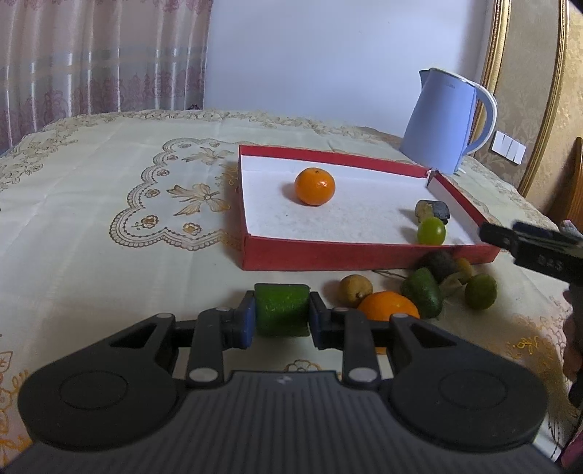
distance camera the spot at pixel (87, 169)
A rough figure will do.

30 centimeters

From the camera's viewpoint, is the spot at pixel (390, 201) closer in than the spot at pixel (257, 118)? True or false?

True

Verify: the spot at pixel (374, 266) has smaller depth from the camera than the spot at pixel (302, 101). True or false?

True

